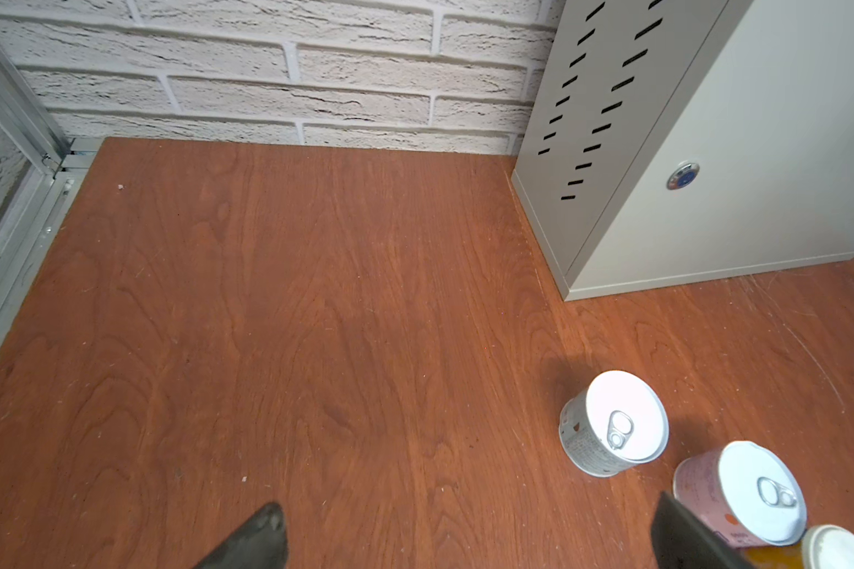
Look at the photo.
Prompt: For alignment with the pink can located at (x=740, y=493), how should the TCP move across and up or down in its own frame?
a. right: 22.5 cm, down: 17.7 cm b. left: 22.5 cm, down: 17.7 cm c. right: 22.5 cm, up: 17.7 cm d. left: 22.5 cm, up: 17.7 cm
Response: a

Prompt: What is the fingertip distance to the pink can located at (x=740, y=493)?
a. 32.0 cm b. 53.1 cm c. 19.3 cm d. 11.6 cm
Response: a

